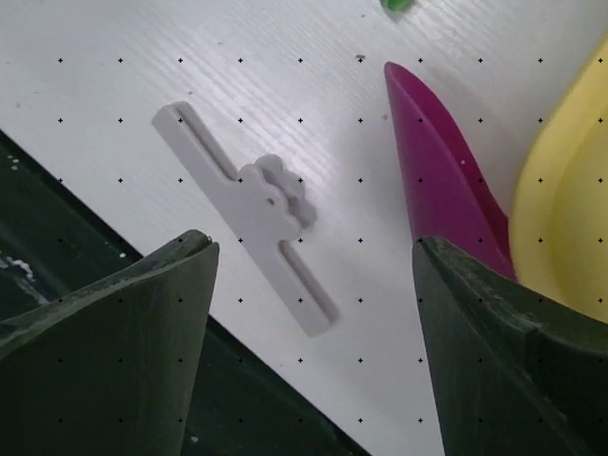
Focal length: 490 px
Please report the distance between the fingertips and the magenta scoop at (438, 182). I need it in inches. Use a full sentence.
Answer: From the fingertips, the distance to the magenta scoop at (438, 182) comes to 2.7 inches.
